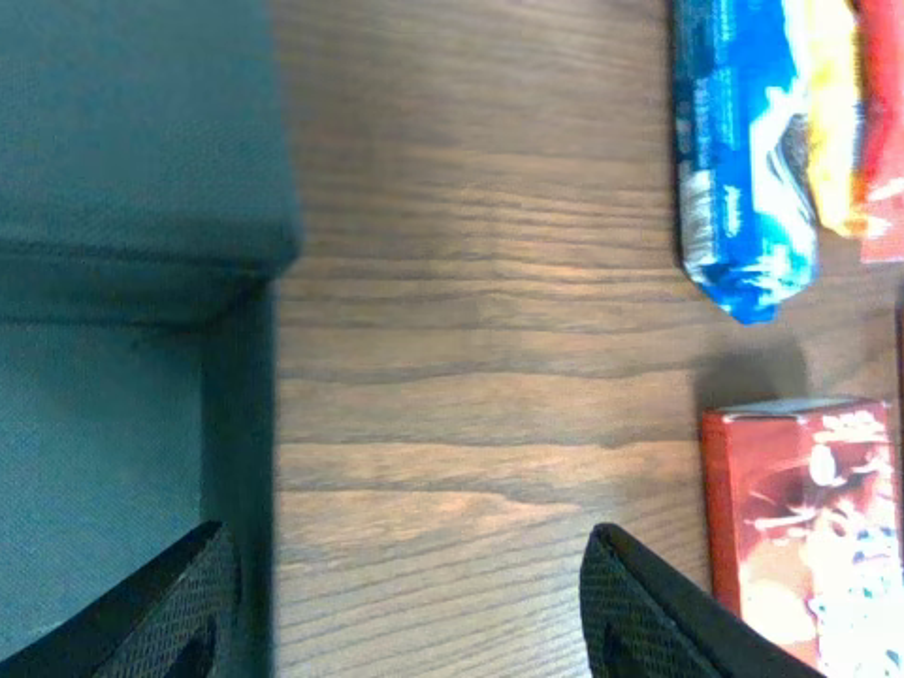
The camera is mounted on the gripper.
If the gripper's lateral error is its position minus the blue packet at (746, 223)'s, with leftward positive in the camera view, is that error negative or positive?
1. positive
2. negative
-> 1
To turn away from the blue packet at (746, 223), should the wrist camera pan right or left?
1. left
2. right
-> 1
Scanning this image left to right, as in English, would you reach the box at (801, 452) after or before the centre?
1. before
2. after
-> 2
